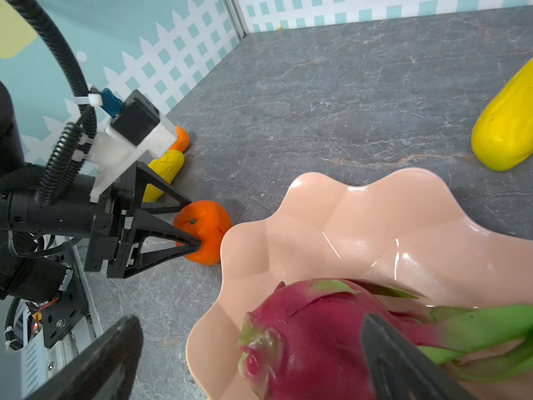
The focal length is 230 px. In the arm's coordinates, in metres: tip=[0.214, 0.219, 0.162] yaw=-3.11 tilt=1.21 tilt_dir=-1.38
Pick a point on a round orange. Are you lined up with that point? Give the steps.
Round orange: at (209, 230)
Where the gripper would land if it went straight down: (290, 355)
Error right in the image ≈ -0.093 m
Error up in the image ≈ 0.129 m
Image right, in the arm's axes = (cos(yaw), sin(yaw)) = (cos(-3.11), sin(-3.11)) = (-1.000, -0.032)
Image up, in the arm's axes = (-sin(yaw), cos(yaw)) = (0.032, -1.000)
Move = error right * image right + error up * image up = -0.093 * (-1.000, -0.032) + 0.129 * (0.032, -1.000) = (0.097, -0.126) m
New position = tip + move = (0.214, 0.219) + (0.097, -0.126) = (0.311, 0.093) m
Distance to move = sqrt(0.097^2 + (-0.126)^2) = 0.159 m
Lined up (within 0.02 m)? 0.159 >= 0.02, so no
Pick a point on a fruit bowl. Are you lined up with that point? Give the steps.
Fruit bowl: at (367, 201)
Where the gripper would land if it went straight down: (290, 355)
Error right in the image ≈ 0.080 m
Error up in the image ≈ 0.119 m
Image right, in the arm's axes = (cos(yaw), sin(yaw)) = (cos(-3.11), sin(-3.11)) = (-1.000, -0.032)
Image up, in the arm's axes = (-sin(yaw), cos(yaw)) = (0.032, -1.000)
Move = error right * image right + error up * image up = 0.080 * (-1.000, -0.032) + 0.119 * (0.032, -1.000) = (-0.076, -0.122) m
New position = tip + move = (0.214, 0.219) + (-0.076, -0.122) = (0.138, 0.097) m
Distance to move = sqrt((-0.076)^2 + (-0.122)^2) = 0.144 m
Lined up (within 0.02 m)? 0.144 >= 0.02, so no
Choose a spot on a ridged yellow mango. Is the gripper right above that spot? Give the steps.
Ridged yellow mango: at (165, 169)
Where the gripper would land if it went straight down: (290, 355)
Error right in the image ≈ -0.212 m
Error up in the image ≈ 0.295 m
Image right, in the arm's axes = (cos(yaw), sin(yaw)) = (cos(-3.11), sin(-3.11)) = (-1.000, -0.032)
Image up, in the arm's axes = (-sin(yaw), cos(yaw)) = (0.032, -1.000)
Move = error right * image right + error up * image up = -0.212 * (-1.000, -0.032) + 0.295 * (0.032, -1.000) = (0.221, -0.288) m
New position = tip + move = (0.214, 0.219) + (0.221, -0.288) = (0.435, -0.069) m
Distance to move = sqrt(0.221^2 + (-0.288)^2) = 0.363 m
Lined up (within 0.02 m)? 0.363 >= 0.02, so no
